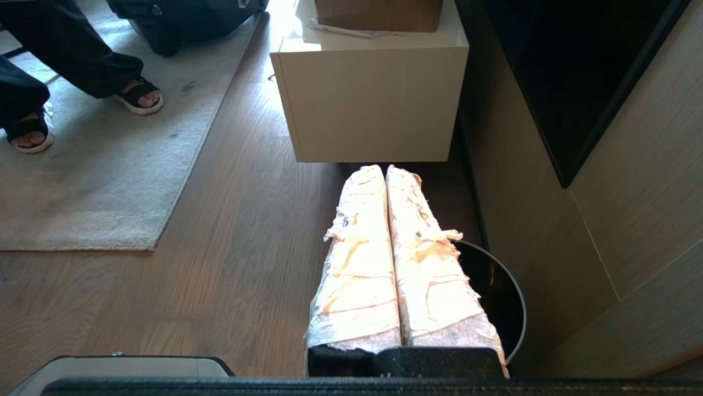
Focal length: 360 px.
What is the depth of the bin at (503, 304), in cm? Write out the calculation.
Real size ≈ 14.8 cm
Endpoints: (476, 245), (522, 345)
Apparent size = sqrt((522 - 476)^2 + (345 - 245)^2) = 110 px
Depth = focal length * real size / apparent size = 360 * 14.8 / 110 = 48.4 cm
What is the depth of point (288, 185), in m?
1.030
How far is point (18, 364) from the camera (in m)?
0.739
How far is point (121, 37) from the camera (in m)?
1.647
